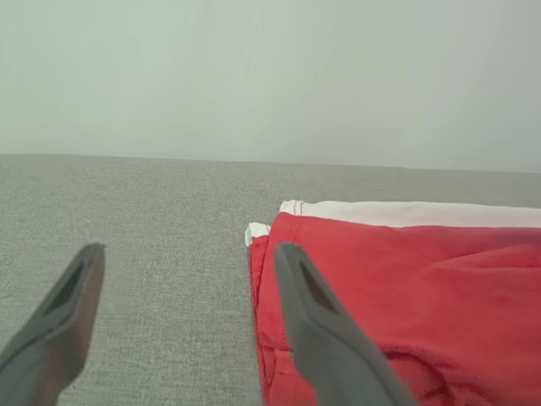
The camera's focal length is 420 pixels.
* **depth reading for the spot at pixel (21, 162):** 426mm
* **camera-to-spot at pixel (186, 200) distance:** 363mm
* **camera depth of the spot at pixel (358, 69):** 612mm
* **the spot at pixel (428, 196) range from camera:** 412mm
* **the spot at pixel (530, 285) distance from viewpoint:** 243mm
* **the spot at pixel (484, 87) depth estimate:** 642mm
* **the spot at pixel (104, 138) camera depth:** 608mm
